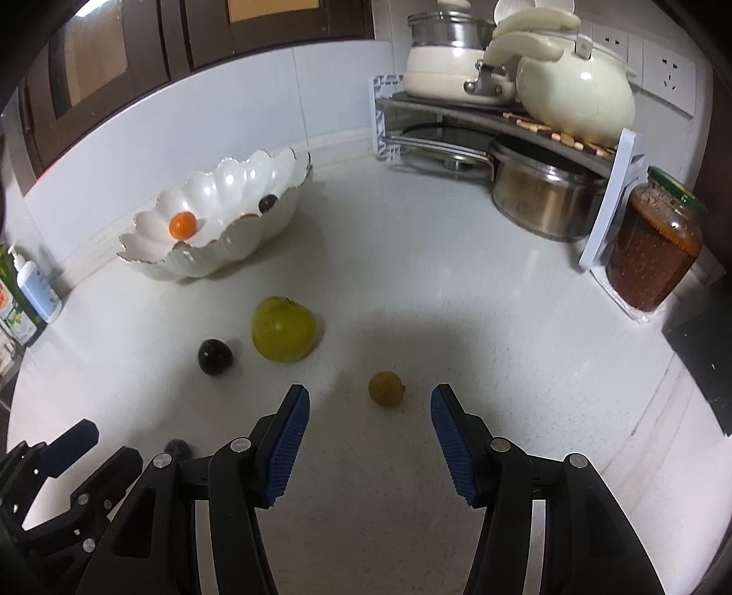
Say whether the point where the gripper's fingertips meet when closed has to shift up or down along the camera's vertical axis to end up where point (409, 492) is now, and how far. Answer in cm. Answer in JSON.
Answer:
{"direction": "down", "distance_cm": 6.9}

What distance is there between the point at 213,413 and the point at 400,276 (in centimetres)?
20.2

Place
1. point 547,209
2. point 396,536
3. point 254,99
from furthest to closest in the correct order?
point 254,99, point 547,209, point 396,536

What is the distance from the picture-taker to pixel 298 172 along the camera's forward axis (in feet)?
1.099

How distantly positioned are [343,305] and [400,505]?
164 mm

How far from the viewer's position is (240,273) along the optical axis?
0.286 meters

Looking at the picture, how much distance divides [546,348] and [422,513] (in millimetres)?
157

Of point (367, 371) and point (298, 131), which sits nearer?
point (367, 371)

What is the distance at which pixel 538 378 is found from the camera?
182 mm

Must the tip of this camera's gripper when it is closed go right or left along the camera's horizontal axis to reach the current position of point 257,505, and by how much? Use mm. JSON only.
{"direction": "left", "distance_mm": 33}

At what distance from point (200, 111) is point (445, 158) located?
1.327 ft

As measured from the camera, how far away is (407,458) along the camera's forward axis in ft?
0.515

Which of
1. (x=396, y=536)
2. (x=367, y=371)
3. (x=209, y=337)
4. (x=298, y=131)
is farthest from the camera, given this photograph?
(x=298, y=131)

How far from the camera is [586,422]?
0.500 ft

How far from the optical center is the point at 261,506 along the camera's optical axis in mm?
61

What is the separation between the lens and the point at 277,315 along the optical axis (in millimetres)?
182

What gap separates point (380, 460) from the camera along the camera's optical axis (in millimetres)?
158

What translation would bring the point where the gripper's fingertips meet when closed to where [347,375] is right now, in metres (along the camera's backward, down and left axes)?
(-0.070, 0.007, 0.018)

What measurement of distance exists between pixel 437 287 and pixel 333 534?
21.3 cm

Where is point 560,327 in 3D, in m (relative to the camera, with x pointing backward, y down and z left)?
(-0.209, 0.011, -0.168)

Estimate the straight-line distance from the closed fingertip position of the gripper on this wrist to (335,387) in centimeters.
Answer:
7.0

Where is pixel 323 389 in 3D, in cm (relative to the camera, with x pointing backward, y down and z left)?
(-19.3, 5.3, 3.3)

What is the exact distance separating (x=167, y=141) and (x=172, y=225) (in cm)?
17.0

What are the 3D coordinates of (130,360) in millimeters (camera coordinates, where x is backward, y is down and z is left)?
(-216, 49, 254)

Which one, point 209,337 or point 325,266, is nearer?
point 209,337

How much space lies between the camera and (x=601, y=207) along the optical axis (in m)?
0.181
